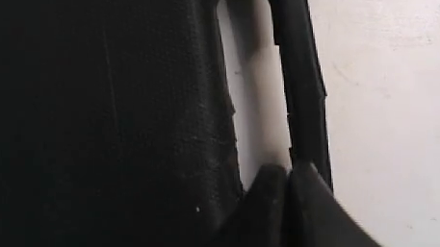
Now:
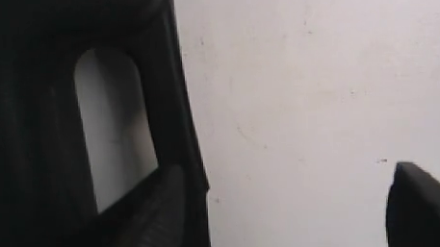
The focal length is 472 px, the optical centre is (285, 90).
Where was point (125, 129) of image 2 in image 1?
[246, 63]
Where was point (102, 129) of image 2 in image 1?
[228, 62]
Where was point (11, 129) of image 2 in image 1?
[196, 24]
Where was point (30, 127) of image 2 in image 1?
[207, 26]
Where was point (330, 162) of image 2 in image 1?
[411, 100]
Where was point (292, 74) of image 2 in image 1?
[379, 23]
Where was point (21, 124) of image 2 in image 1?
[203, 22]
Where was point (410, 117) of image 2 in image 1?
out of view
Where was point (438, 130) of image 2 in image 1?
out of view
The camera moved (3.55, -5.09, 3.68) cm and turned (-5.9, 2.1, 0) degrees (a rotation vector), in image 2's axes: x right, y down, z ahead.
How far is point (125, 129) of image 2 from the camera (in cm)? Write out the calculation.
Match in image 1: (246, 63)
Lens distortion: small
Without the rotation = (246, 63) rotated by (5.9, -2.1, 0) degrees = (228, 14)
Disparity in y = 14 - 129 = -115 px
Pixels from centre = 14 - 90 = -76 px
Depth = (focal length * move down - pixels from centre * move ahead) / disparity = (472 * (-5.09) - (-76) * 3.68) / (-115) = (-2402.48 - (-279.68)) / (-115) = -2122.8 / (-115) = 18.5 cm
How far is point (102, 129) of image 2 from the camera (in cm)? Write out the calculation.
Match in image 1: (228, 62)
Lens distortion: small
Without the rotation = (228, 62) rotated by (5.9, -2.1, 0) degrees = (210, 12)
Disparity in y = 12 - 129 = -117 px
Pixels from centre = 12 - 90 = -78 px
Depth = (focal length * move down - pixels from centre * move ahead) / disparity = (472 * (-5.09) - (-78) * 3.68) / (-117) = (-2402.48 - (-287.04)) / (-117) = -2115.44 / (-117) = 18.1 cm
